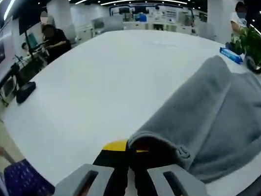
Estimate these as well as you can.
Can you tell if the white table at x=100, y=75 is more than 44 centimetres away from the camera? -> No.
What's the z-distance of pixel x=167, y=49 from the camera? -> 39.1 centimetres.
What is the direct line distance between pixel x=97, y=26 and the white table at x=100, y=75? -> 249.6 centimetres.
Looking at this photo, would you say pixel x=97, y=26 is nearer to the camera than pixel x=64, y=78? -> No.
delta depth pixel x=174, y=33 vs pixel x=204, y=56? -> 43.4 centimetres.
